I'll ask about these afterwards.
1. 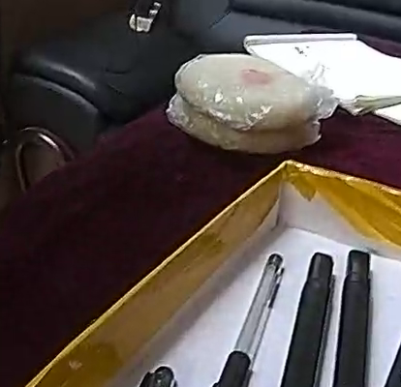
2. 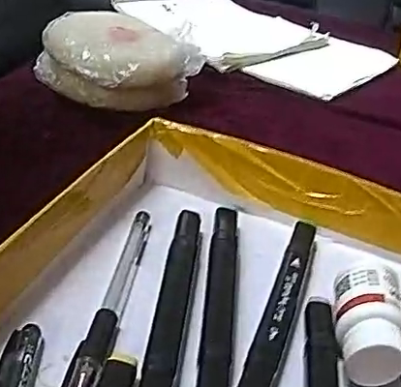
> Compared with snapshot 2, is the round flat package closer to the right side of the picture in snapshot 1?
Yes
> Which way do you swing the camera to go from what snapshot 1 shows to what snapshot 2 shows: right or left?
Right
